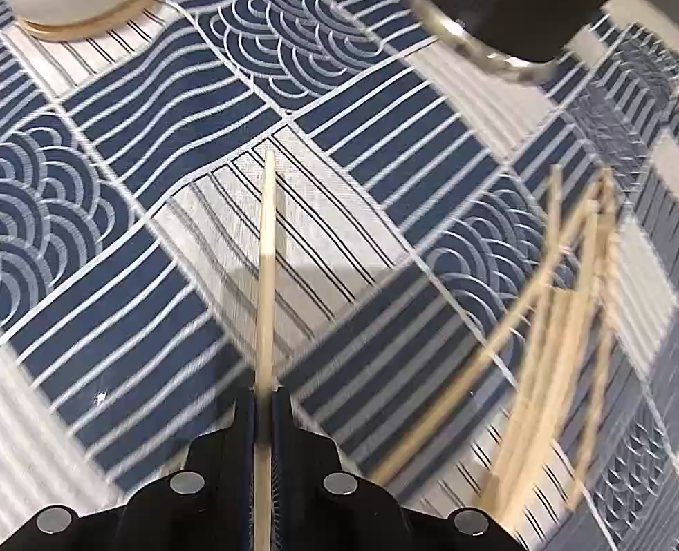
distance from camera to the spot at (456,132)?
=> 190 mm
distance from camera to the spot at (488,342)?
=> 169 mm
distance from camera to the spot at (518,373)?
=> 171 mm
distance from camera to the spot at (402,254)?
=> 167 mm
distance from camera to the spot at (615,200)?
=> 217 mm
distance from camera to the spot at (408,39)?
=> 198 mm
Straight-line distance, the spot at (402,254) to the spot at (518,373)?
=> 73 mm
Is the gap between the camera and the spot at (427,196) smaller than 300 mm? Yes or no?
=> yes
